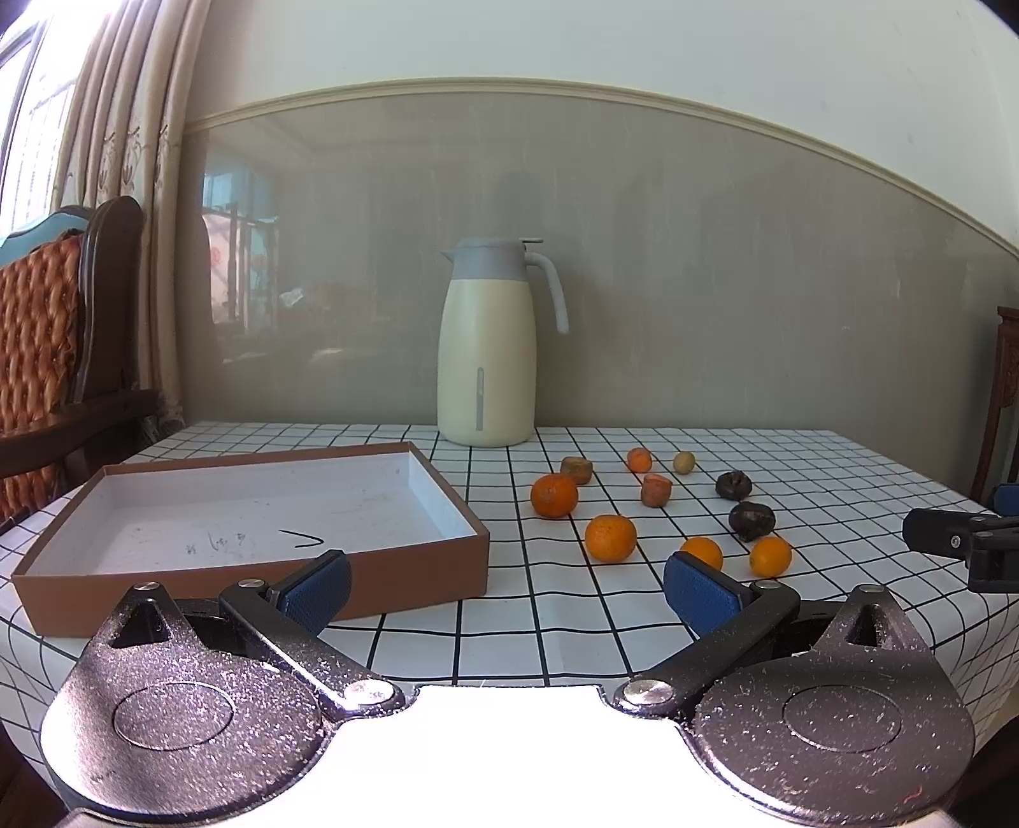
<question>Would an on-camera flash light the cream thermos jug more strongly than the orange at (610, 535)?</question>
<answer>No.</answer>
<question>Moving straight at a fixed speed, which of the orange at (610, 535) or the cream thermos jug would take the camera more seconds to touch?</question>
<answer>The cream thermos jug.</answer>
